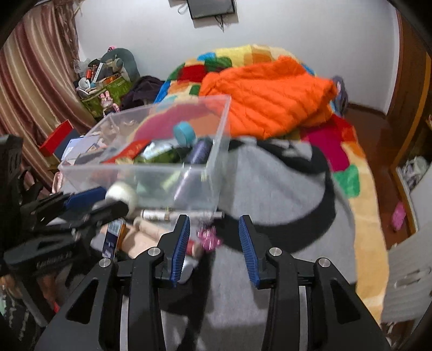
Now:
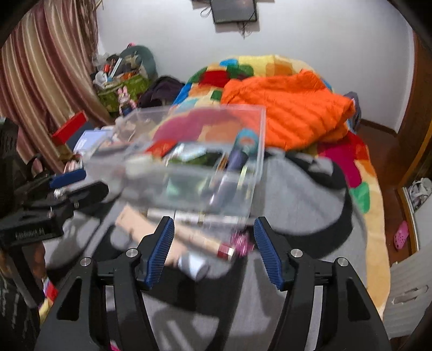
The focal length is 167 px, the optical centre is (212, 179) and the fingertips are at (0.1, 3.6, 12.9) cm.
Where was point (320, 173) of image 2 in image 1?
[296, 158]
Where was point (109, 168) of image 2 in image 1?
[87, 173]
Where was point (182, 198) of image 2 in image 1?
[151, 196]
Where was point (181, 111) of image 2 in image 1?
[160, 109]
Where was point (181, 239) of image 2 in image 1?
[149, 236]
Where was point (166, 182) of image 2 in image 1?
[136, 182]
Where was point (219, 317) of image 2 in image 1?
[187, 316]
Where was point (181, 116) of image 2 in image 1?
[161, 114]
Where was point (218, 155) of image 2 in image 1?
[188, 149]
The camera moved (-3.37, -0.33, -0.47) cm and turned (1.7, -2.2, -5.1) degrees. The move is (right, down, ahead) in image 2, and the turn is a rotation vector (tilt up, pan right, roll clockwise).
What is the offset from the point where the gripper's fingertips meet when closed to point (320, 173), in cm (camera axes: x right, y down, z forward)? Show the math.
Match in image 1: (296, 158)
Lens distortion: too large to triangulate
Estimated depth ~ 20.3 cm
Right of the camera ~ 15.5 cm
Down from the camera ~ -0.8 cm
Offset = (right, down, depth) - fingertips = (15.5, -0.8, 20.3) - (0.1, 3.6, 12.9) = (15.4, -4.4, 7.4) cm
Would the fingertips close on that exact spot? no
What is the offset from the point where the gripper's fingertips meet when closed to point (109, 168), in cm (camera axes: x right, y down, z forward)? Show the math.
Match in image 1: (87, 173)
Lens distortion: too large to triangulate
Estimated depth ~ 19.2 cm
Right of the camera ~ -13.7 cm
Down from the camera ~ -1.4 cm
Offset = (right, down, depth) - fingertips = (-13.7, -1.4, 19.2) - (0.1, 3.6, 12.9) = (-13.8, -5.0, 6.3) cm
Would the fingertips close on that exact spot? no
